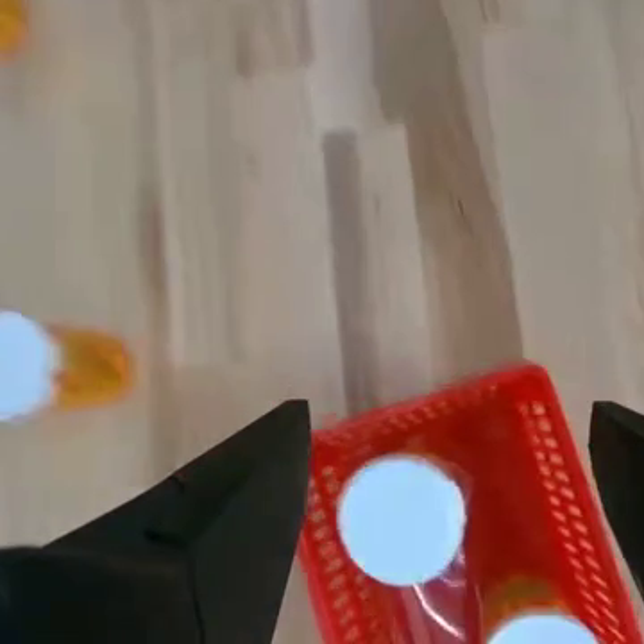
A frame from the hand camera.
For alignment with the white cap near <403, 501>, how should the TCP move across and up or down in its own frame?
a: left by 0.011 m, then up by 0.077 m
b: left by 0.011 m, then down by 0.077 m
b
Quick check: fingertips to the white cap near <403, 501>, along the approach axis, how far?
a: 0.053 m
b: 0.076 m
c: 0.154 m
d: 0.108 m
b
